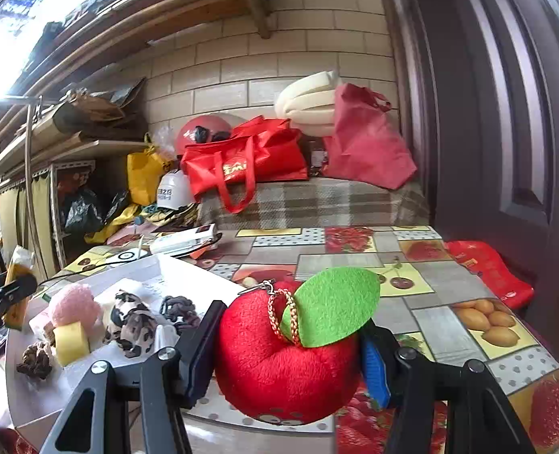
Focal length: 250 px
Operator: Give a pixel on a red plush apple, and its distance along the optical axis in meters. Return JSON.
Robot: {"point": [286, 354], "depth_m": 0.078}
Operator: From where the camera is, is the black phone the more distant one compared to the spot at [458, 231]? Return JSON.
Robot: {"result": null}
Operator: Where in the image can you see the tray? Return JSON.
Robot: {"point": [177, 268]}
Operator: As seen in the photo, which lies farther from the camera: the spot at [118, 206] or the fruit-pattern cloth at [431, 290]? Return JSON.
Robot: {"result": "spot at [118, 206]"}
